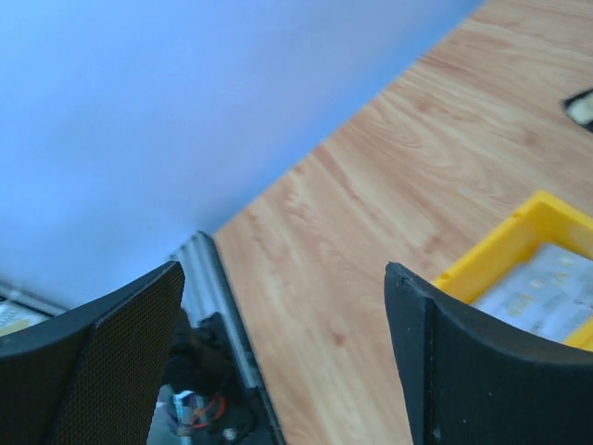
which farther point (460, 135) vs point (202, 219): point (202, 219)
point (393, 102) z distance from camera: 68 centimetres
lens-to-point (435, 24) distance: 72 centimetres
